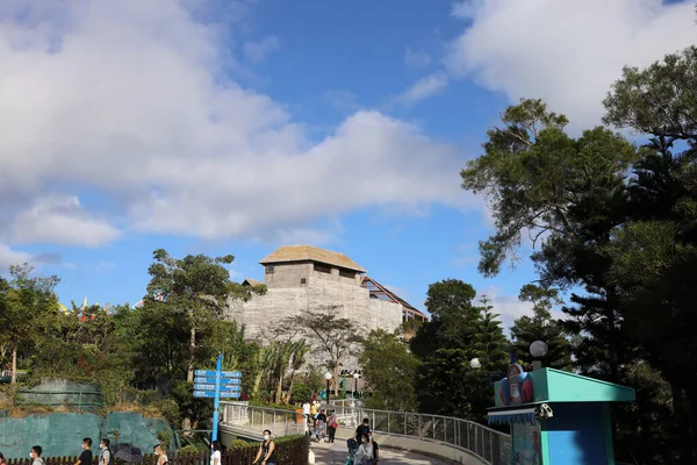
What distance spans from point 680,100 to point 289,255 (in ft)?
201

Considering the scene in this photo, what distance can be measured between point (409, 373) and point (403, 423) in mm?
20207

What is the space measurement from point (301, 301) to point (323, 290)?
3.05 metres

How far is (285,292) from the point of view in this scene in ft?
247

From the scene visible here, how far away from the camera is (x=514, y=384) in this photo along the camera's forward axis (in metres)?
14.2

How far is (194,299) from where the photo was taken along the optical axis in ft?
121

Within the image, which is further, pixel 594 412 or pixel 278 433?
pixel 278 433

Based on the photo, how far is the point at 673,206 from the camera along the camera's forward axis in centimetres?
1745

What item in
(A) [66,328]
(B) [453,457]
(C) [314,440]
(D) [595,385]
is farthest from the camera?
(A) [66,328]

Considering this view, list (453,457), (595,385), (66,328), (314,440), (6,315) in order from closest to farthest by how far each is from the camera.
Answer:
(595,385), (453,457), (314,440), (6,315), (66,328)

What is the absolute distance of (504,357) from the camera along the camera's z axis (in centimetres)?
3766

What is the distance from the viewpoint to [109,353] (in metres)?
51.8

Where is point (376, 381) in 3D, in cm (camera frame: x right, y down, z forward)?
(207, 1086, 4634)

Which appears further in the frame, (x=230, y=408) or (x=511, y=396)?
(x=230, y=408)

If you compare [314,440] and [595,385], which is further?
[314,440]

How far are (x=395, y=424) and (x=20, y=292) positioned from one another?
26.4m

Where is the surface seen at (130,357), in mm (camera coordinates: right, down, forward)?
(-14637, 8392, 42812)

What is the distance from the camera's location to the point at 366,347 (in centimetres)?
5075

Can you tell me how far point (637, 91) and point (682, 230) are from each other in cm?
784

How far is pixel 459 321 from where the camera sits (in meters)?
39.6

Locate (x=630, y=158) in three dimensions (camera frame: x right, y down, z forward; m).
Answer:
(11.74, -3.07, 26.55)

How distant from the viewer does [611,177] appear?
2275cm

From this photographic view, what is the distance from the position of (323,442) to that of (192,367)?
37.7 ft
